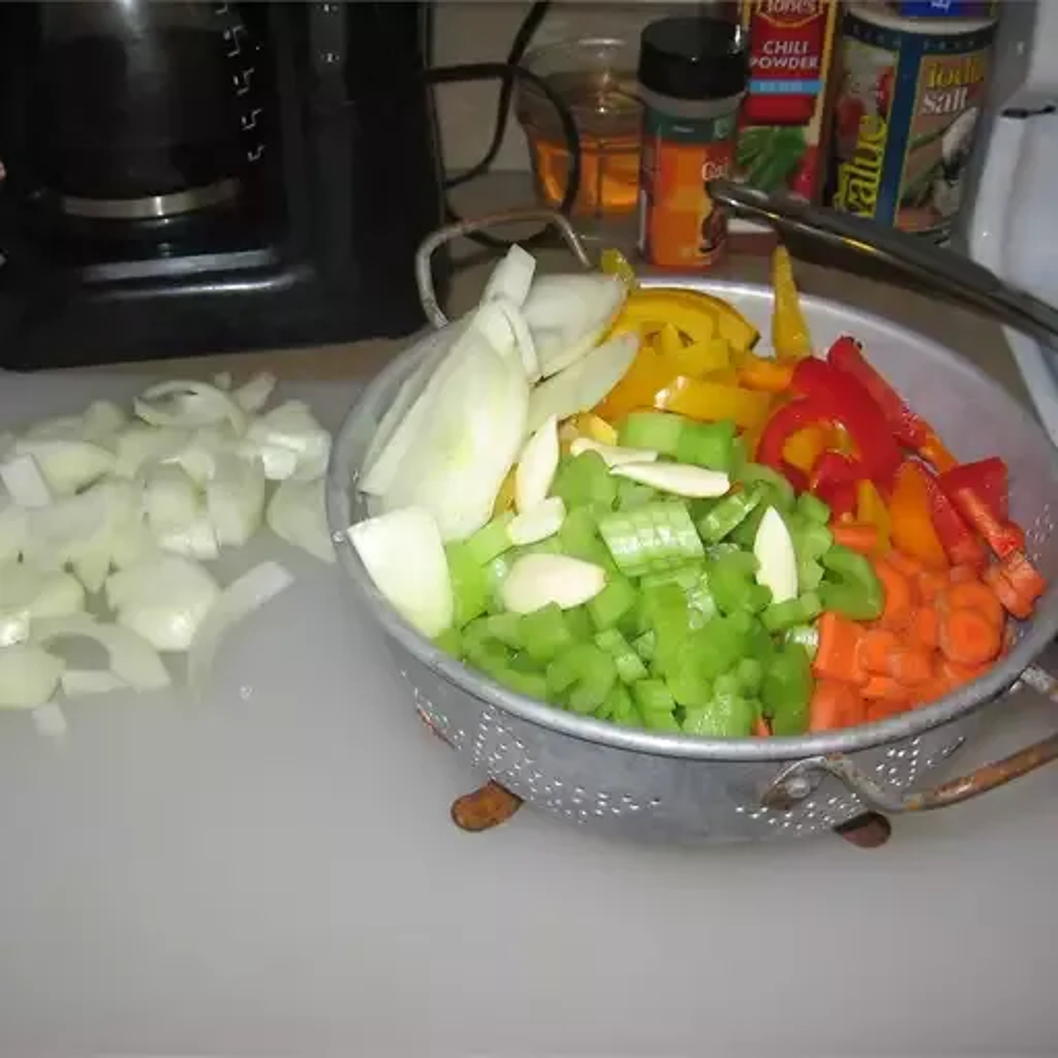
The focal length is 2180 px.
Report the longest visible dimension of the onion slice at (232, 614). Give it in mm. Leave out the unit. -> 55
Looking at the picture, what's the actual width of the jar lid at (693, 58), in mm? Leave out the unit. -> 45
distance from the jar lid at (693, 58) to the sliced white onion at (463, 439), in mm? Leave out the unit. -> 237
